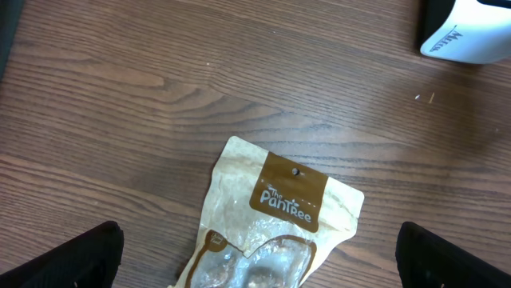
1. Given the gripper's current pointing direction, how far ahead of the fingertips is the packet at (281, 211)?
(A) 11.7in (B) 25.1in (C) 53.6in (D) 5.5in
D
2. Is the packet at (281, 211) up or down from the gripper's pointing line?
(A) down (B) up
A
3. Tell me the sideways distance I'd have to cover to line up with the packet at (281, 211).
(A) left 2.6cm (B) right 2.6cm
B
